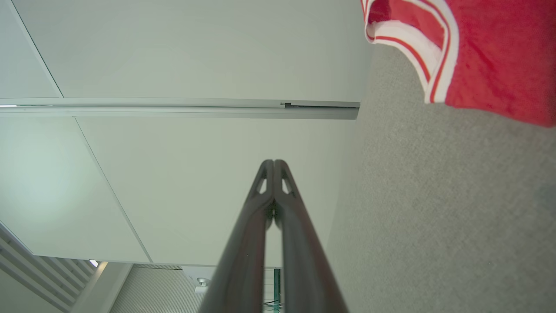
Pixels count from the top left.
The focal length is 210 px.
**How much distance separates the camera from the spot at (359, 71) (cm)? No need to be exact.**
64 cm

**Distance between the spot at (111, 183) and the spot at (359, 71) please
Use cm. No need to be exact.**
108 cm

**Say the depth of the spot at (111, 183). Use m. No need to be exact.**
0.91 m

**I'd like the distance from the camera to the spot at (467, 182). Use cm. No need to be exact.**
15 cm

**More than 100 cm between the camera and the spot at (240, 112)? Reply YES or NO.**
NO

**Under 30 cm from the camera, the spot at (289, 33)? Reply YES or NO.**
NO

